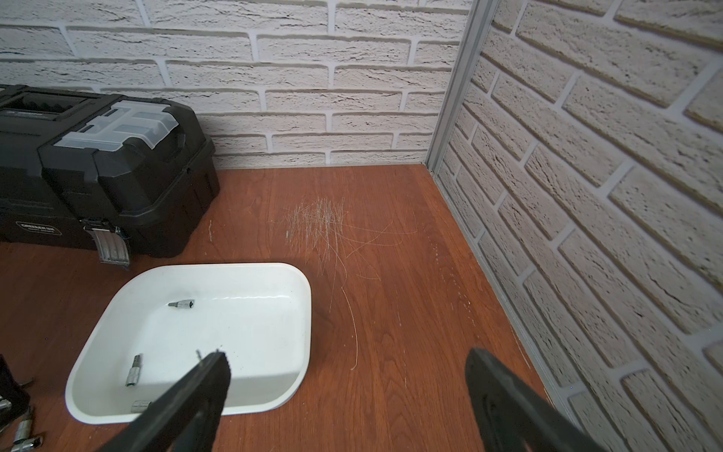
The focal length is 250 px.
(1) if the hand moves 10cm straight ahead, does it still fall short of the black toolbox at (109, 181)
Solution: yes
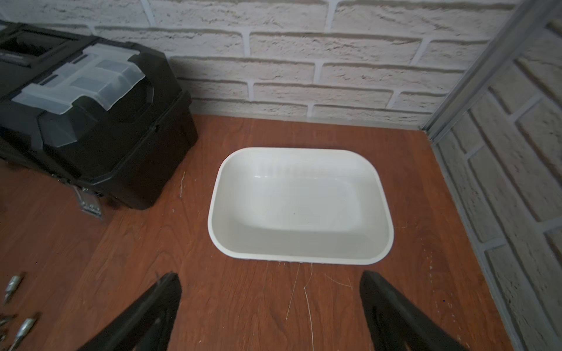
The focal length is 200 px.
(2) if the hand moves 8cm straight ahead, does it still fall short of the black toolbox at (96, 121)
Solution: yes
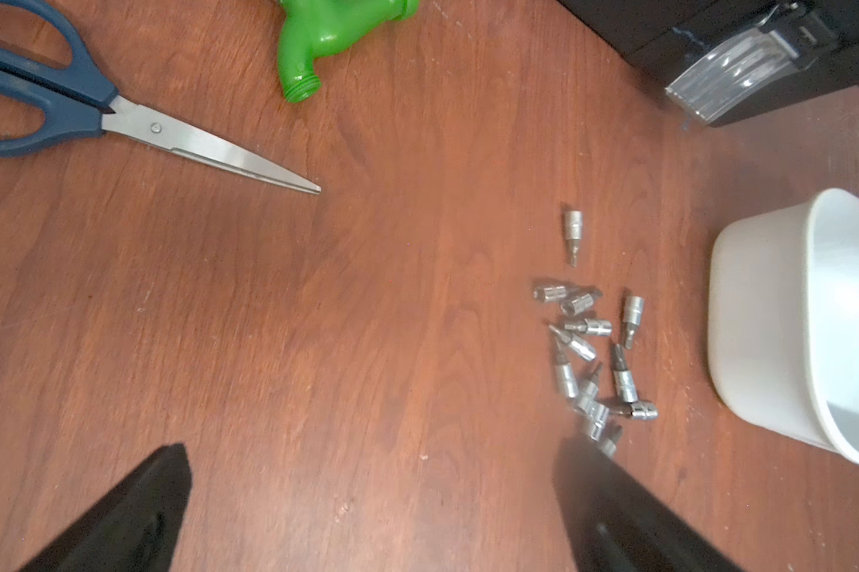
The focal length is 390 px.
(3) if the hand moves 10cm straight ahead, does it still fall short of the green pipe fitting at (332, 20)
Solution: yes
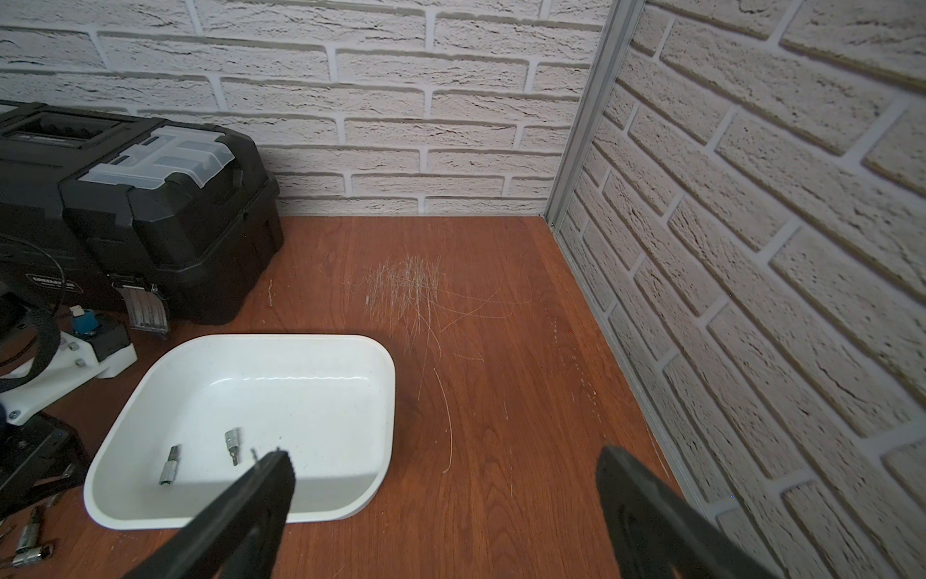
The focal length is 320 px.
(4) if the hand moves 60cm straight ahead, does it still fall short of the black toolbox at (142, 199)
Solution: no
